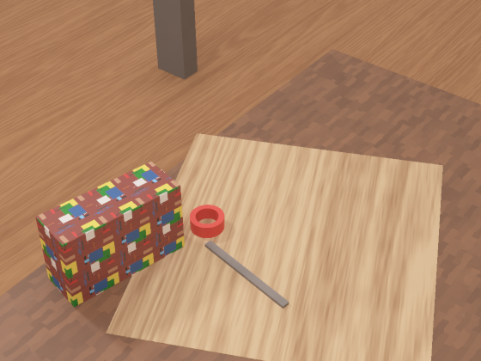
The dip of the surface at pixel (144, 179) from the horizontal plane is 0°.
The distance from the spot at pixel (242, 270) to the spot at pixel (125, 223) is 16.7 cm.
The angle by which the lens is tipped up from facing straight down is 50°.
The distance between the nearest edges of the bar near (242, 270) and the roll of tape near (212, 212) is 0.9 cm.
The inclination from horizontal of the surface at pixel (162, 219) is 90°.
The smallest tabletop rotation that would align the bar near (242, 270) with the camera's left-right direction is 48°.
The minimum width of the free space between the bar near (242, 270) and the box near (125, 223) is 2.7 cm.
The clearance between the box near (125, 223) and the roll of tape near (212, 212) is 2.4 cm.
